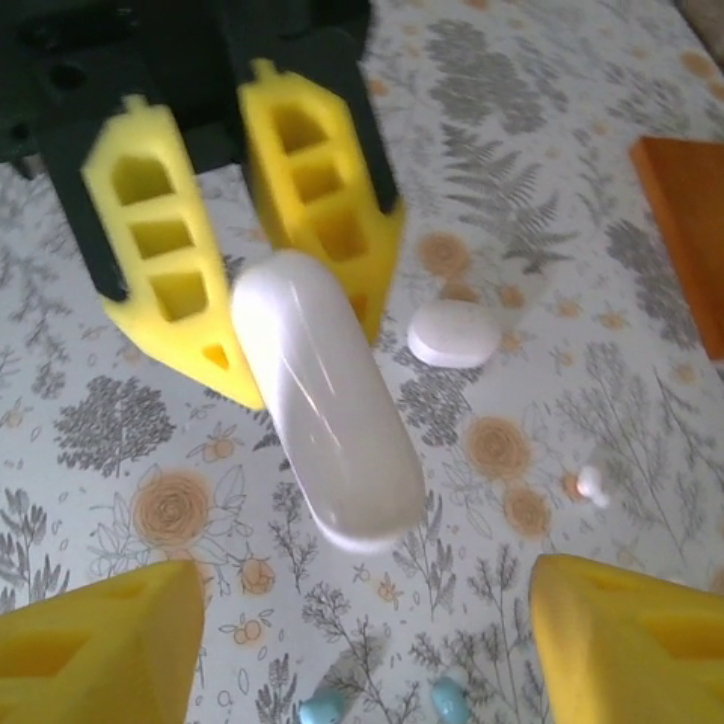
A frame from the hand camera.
### Which side should I shove the white earbud seen at 589,481 from, left or right, so it slides out of the frame across the closer side edge?
[a] right [b] left
b

### If the gripper slid straight sideways into the white earbud seen at 589,481, which side of the white earbud seen at 589,481, as the camera sees it, would take the hit, right or left?
[a] left [b] right
a

